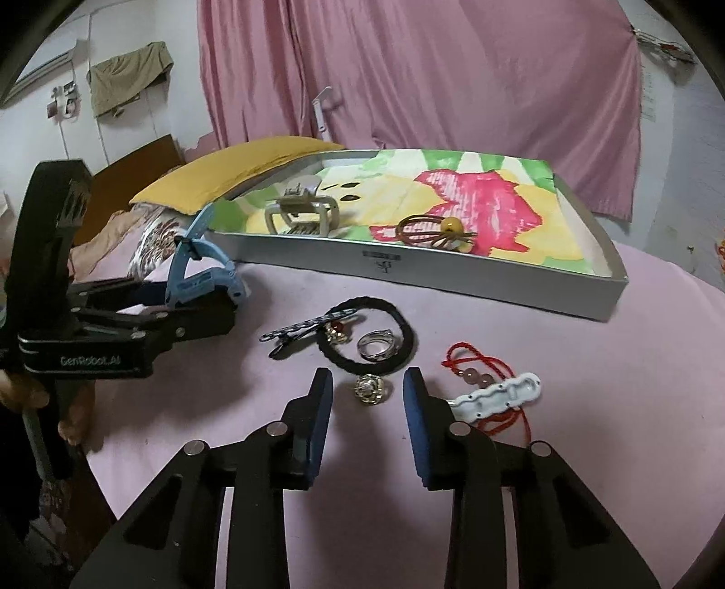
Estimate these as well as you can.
Q1. What's the distance to the spot at (218, 163) from the camera position? A rough figure will do.
A1. About 23 inches.

Q2. Where along the depth axis is the small gold charm at pixel (370, 388), counting from the camera? A rough figure will do.
A2. About 5 inches.

Q3. please estimate depth for the white clip at pixel (499, 397)
A rough figure will do.
A3. About 4 inches.

